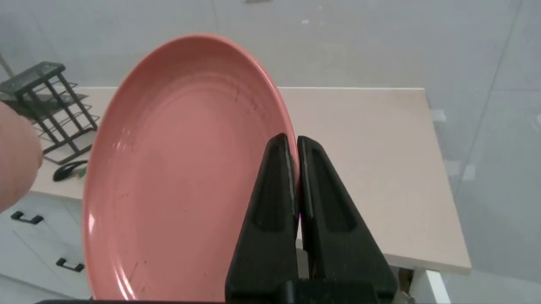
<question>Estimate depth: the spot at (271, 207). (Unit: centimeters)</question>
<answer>Roughly 9.1 centimeters</answer>
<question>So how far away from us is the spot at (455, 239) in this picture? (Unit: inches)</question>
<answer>Roughly 17.3 inches</answer>
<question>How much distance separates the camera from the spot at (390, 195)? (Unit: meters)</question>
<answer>Roughly 0.529 meters</answer>
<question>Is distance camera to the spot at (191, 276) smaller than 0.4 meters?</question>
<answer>Yes</answer>
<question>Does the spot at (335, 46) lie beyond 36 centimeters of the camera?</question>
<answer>Yes</answer>
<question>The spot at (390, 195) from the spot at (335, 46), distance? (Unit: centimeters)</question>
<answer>Roughly 49.6 centimeters</answer>
